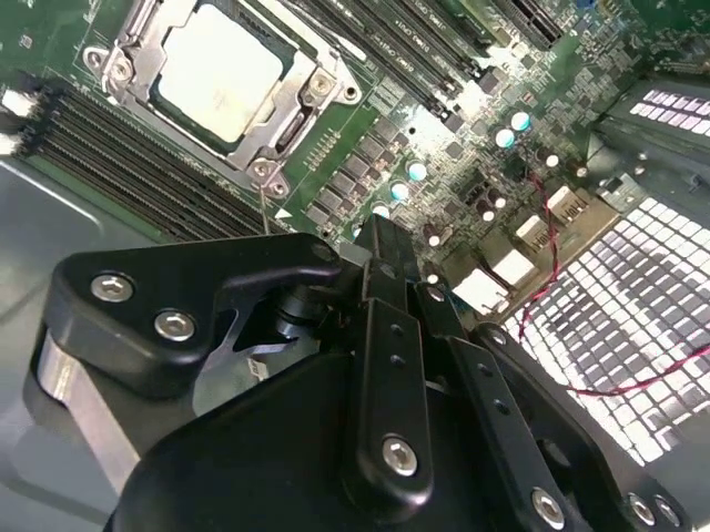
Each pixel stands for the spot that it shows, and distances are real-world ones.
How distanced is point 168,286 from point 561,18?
0.191 m

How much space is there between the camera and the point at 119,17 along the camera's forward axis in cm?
18.0

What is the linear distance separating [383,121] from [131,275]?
0.473 ft

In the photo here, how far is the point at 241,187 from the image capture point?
215 millimetres

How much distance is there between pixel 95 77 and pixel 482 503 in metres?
0.216

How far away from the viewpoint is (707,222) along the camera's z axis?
152 millimetres

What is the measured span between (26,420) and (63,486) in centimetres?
2.4

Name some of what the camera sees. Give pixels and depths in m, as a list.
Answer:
- cpu [216, 72]: 0.183 m

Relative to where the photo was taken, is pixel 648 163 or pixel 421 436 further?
pixel 648 163

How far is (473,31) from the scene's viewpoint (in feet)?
0.581

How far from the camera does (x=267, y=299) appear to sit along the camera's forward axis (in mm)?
108

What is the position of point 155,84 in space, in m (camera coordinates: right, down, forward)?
(-0.084, -0.076, 0.185)

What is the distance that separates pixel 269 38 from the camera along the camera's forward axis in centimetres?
17.9

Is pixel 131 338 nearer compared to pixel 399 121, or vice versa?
pixel 131 338

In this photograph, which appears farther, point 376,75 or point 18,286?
point 376,75

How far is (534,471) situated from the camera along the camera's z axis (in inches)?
2.77

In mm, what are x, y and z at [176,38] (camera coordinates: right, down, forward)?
(-72, -92, 177)

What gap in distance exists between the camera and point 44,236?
188 millimetres
